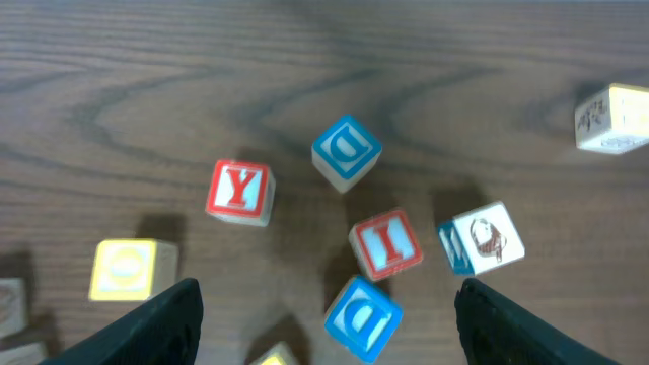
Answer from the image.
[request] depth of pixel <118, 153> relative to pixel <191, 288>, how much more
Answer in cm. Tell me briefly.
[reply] The front-to-back separation from pixel <191, 288> back to pixel <118, 153> is 12.3 cm.
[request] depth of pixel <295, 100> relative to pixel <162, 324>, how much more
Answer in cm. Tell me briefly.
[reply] The front-to-back separation from pixel <162, 324> back to pixel <295, 100> is 15.0 cm.
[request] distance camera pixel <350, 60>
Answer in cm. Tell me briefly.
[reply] The camera sees pixel <350, 60> at a depth of 23.5 cm.
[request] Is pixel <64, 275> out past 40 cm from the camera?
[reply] no
